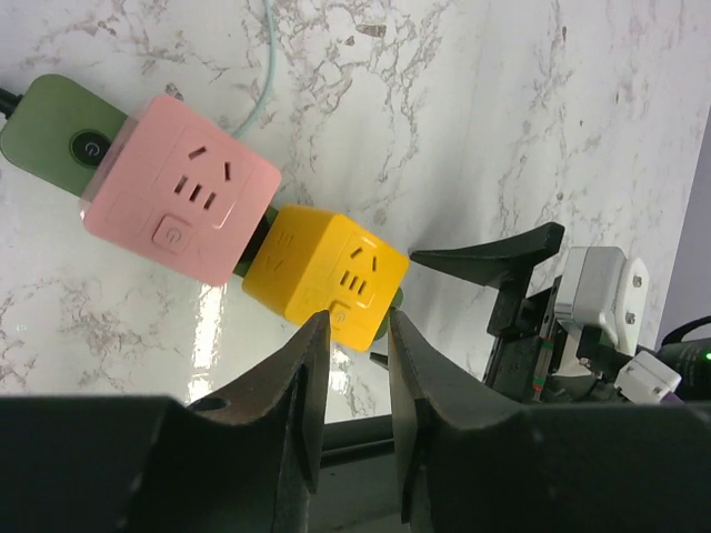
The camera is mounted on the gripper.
What's the camera's distance to the point at (621, 40)?
19.4 inches

How much distance separates the camera from the point at (481, 333)?
17.3 inches

what's the real distance the point at (334, 506) to the point at (621, 40)
22.7 inches

Along the viewing direction, how far away is the point at (334, 506)?
14.3 inches

The point at (141, 423) from the point at (618, 150), distance?
24.3 inches

